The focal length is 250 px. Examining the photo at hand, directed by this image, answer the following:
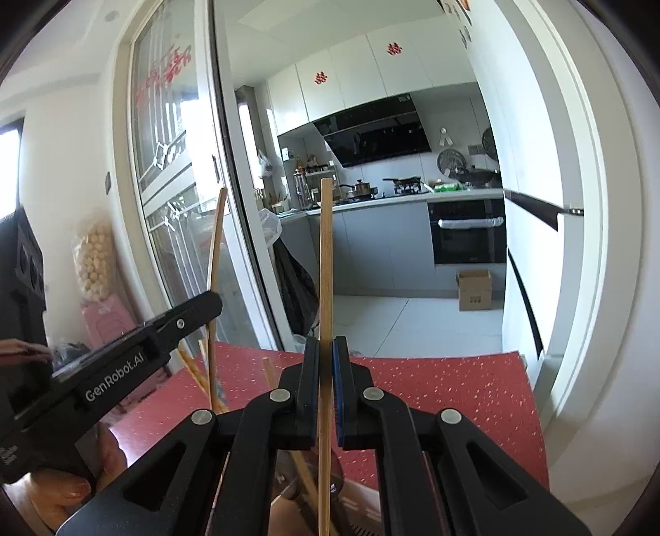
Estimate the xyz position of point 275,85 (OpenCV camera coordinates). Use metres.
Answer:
(-0.452, -1.876, 1.842)

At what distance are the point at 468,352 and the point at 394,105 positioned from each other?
175.1cm

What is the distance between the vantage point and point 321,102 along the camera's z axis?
1723mm

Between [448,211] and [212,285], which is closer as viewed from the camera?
[212,285]

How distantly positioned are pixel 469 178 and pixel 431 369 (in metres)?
1.536

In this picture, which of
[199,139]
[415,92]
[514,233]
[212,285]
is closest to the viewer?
[212,285]

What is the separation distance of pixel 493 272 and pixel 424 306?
56.4cm

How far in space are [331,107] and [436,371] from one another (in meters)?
2.060

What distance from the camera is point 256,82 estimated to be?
189.3 cm

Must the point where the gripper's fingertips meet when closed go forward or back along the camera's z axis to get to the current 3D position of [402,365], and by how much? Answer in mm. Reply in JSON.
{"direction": "forward", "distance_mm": 305}

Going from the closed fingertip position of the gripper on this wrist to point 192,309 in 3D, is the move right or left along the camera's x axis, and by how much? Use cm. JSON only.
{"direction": "left", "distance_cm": 7.6}

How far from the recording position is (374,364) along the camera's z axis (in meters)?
0.457

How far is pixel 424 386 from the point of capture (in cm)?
36.8

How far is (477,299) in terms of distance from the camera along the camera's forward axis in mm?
1427

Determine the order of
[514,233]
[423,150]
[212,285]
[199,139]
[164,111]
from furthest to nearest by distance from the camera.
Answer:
1. [423,150]
2. [514,233]
3. [164,111]
4. [199,139]
5. [212,285]

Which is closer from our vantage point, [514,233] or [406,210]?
[514,233]

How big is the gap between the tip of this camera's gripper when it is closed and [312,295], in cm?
89.3

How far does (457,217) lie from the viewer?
1.470 meters

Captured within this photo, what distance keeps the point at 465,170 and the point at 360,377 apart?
5.831 feet

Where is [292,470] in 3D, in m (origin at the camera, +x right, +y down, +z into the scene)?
(-0.021, 0.133, 0.143)

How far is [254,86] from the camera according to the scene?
1.952 m

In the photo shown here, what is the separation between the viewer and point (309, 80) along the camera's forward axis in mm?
1673

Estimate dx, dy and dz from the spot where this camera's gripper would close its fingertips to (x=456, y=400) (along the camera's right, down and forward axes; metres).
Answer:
(0.201, 0.141, 0.186)

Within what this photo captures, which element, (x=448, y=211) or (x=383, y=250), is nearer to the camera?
(x=448, y=211)

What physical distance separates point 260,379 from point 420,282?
1578mm

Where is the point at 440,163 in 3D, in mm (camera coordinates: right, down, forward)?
(975, -989, 1778)

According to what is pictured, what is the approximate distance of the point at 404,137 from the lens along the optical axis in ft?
5.898
